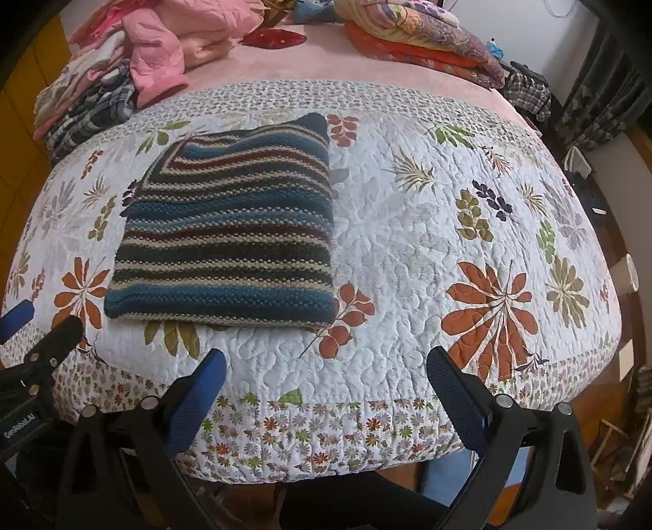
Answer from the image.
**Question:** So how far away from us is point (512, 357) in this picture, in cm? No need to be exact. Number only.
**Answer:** 23

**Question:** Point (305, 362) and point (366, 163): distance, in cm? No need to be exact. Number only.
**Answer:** 28

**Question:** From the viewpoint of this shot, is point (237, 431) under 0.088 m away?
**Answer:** Nope

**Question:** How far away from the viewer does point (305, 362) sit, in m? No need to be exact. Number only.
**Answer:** 0.24

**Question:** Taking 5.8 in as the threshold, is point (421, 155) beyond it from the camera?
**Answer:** Yep

